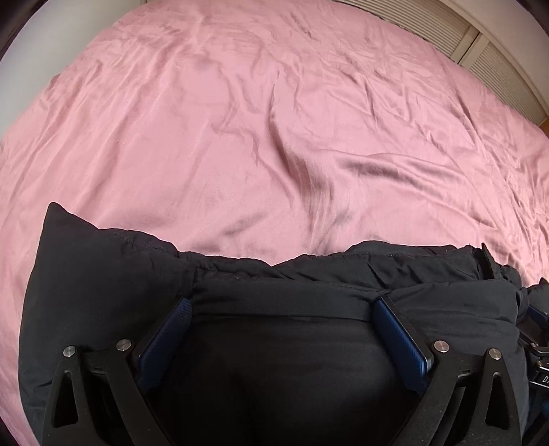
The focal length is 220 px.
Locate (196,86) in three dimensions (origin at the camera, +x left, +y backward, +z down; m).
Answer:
(0.086, -0.199, -0.150)

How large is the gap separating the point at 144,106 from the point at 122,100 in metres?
0.04

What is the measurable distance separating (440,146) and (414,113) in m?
0.06

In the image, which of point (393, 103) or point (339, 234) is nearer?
point (339, 234)

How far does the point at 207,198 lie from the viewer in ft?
0.53

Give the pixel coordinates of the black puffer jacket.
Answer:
(103, 278)

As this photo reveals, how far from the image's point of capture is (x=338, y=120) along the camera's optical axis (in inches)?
8.12

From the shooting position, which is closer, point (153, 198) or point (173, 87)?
point (153, 198)

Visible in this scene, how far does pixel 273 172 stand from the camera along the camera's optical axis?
0.17m

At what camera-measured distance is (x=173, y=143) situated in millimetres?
174

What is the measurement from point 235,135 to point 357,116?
13.5cm

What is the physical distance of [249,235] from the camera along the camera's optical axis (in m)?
0.15

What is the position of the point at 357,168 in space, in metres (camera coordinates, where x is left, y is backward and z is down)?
(-0.072, -0.179, -0.048)

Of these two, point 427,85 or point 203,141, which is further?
point 427,85

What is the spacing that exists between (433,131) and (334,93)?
0.17 m

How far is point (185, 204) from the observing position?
157mm

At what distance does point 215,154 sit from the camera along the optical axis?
17.7 cm

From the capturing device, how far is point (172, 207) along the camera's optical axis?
0.15 m
